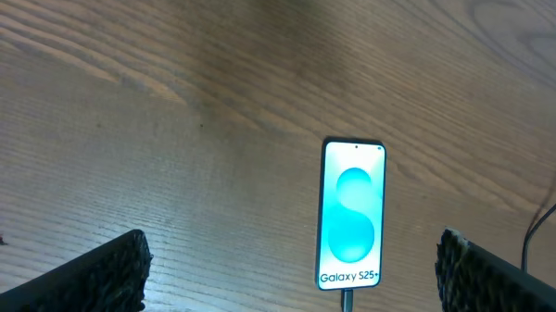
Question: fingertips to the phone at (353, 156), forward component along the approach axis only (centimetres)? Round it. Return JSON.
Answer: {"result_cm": 22}

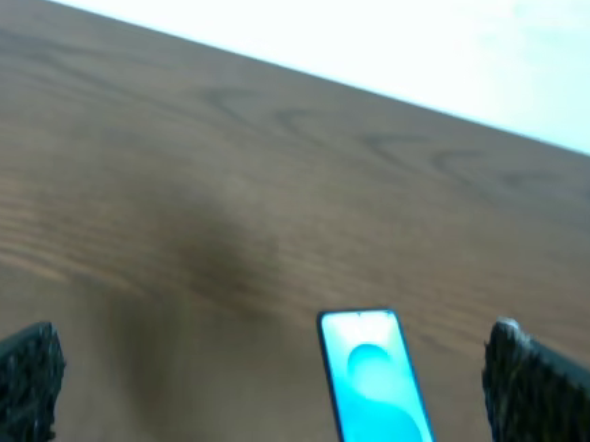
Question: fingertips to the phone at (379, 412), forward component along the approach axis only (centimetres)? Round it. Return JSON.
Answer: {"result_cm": 16}

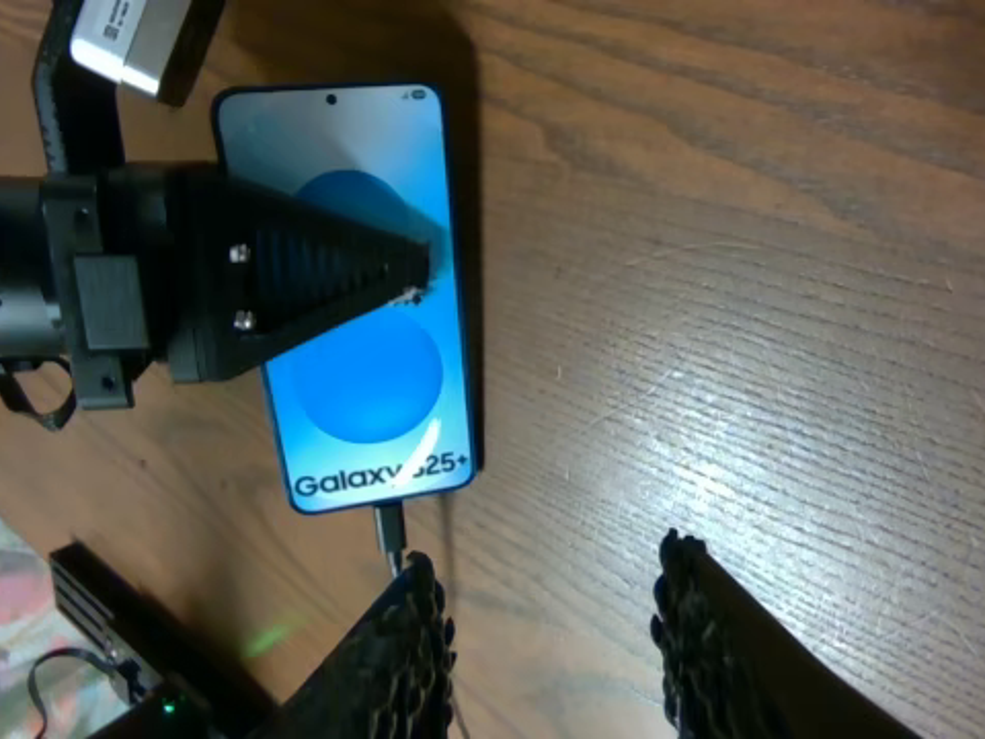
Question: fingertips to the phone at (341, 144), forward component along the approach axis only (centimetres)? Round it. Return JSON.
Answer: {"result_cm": 16}

